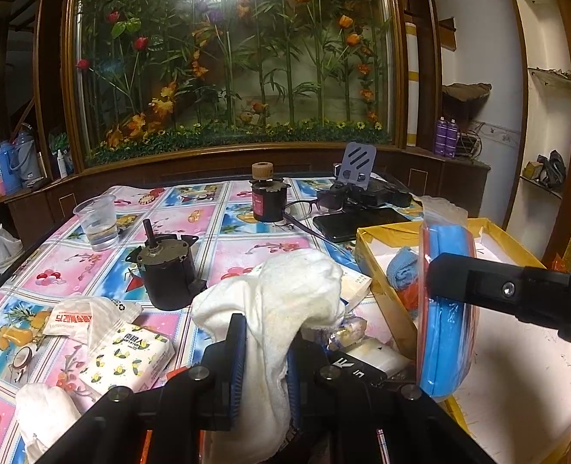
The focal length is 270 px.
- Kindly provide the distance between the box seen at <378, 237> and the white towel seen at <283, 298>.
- Approx. 10 inches
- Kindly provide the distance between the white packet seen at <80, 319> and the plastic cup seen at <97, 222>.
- Approx. 8 inches
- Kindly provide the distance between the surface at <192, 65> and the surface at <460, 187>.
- Approx. 62 inches
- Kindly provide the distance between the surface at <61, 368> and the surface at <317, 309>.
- Approx. 10 inches
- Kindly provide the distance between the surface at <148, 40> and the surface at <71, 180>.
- Approx. 34 inches
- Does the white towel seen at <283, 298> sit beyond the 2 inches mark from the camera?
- Yes
